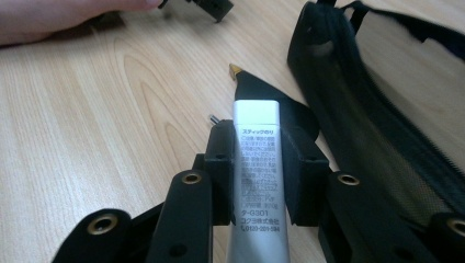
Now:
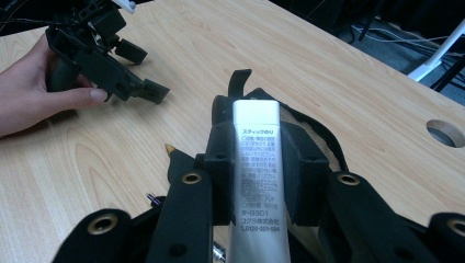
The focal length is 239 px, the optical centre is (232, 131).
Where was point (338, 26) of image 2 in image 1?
out of view
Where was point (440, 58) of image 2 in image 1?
out of view
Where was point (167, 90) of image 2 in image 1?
[230, 5]
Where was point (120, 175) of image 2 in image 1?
[176, 94]
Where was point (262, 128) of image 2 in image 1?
moved
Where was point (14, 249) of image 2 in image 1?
[62, 156]
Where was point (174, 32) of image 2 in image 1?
out of view
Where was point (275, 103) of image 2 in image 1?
moved
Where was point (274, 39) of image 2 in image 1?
out of view
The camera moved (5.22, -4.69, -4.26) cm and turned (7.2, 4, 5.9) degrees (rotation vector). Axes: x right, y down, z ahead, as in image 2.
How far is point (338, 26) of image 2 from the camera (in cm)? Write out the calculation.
In image 1: out of view, so can't triangulate
Depth by eye: about 161.0 cm
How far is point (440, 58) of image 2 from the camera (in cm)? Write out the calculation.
In image 1: out of view, so can't triangulate
Depth by eye: about 148.5 cm
